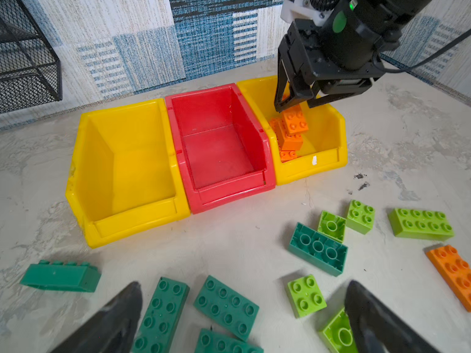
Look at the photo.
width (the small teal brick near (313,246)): 3.7 cm
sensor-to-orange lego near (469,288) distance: 23.3 cm
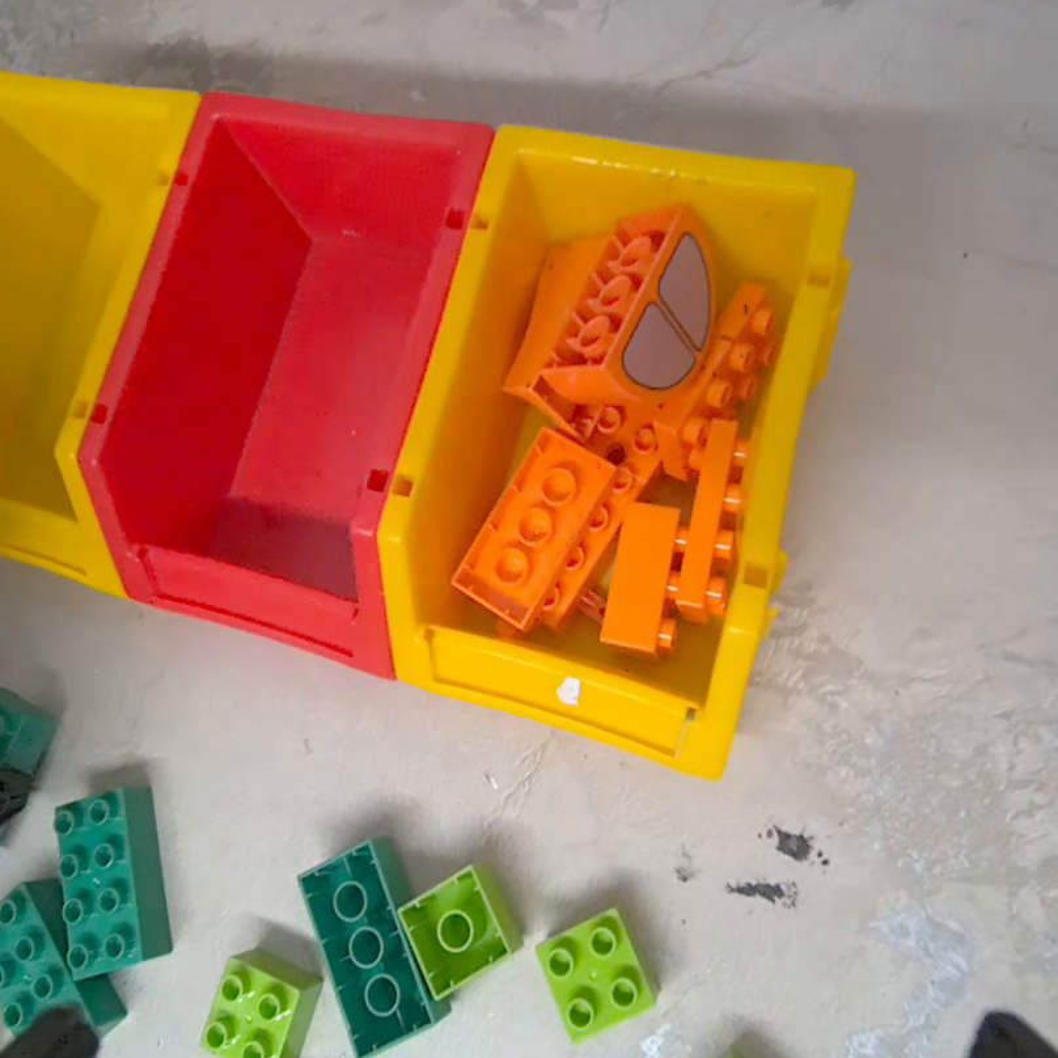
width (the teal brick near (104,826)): 3.7 cm
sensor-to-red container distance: 38.9 cm
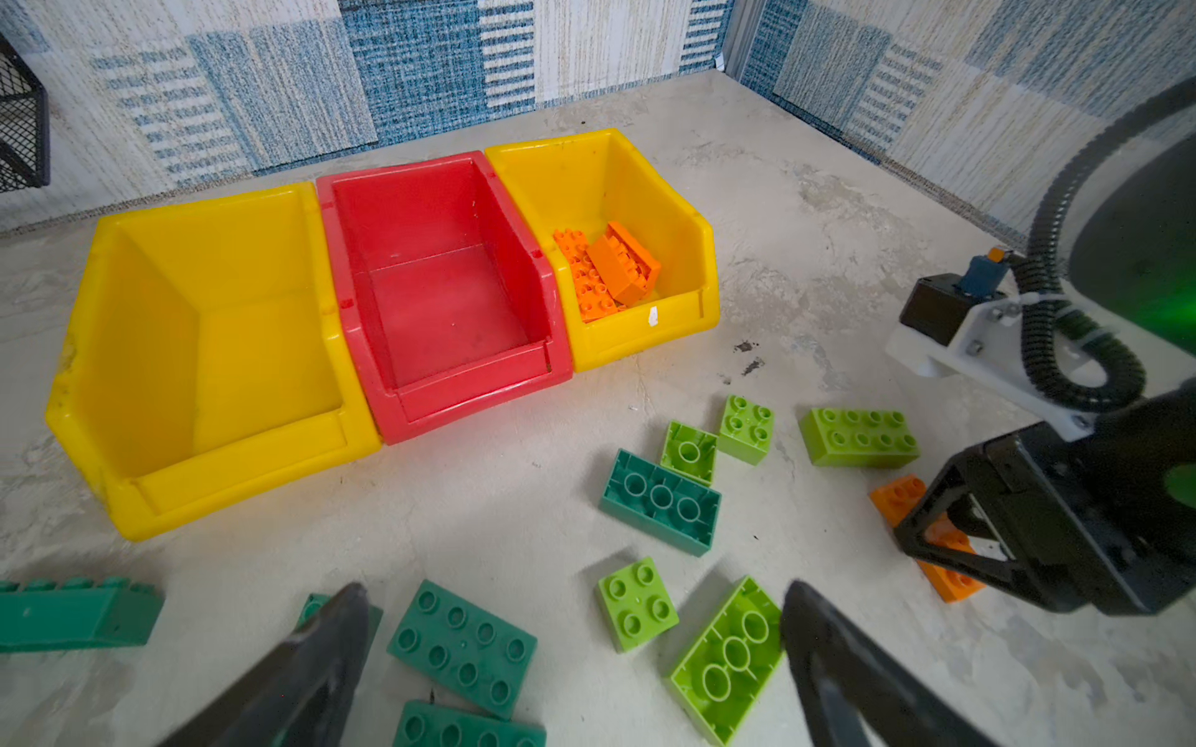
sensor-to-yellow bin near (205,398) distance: 27.6 cm
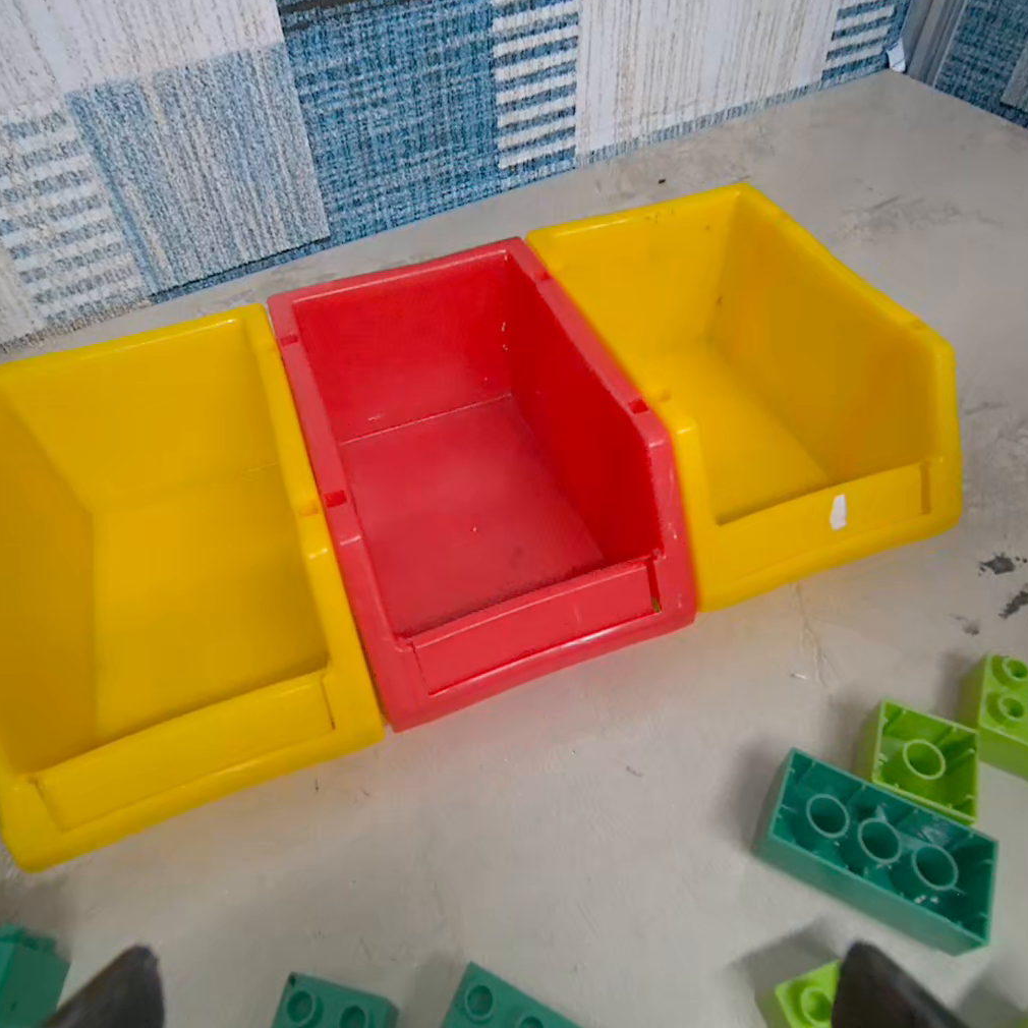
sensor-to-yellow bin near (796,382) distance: 33.2 cm
